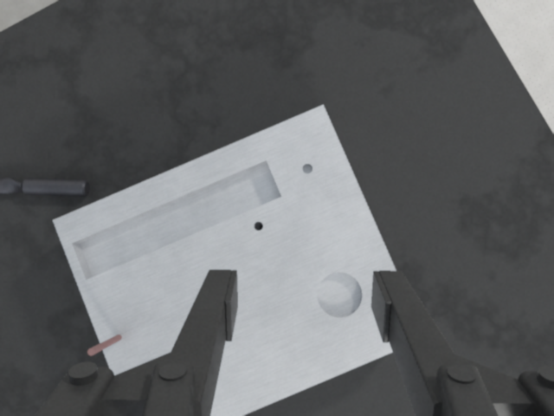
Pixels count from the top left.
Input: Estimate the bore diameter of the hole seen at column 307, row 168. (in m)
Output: 0.007m
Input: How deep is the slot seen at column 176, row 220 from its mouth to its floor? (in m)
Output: 0.013m
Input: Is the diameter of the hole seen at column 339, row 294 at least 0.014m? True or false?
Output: true
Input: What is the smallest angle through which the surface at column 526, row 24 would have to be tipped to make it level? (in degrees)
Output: 0 degrees
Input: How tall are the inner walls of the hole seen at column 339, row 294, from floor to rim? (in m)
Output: 0.006m
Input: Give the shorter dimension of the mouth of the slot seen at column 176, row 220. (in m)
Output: 0.027m
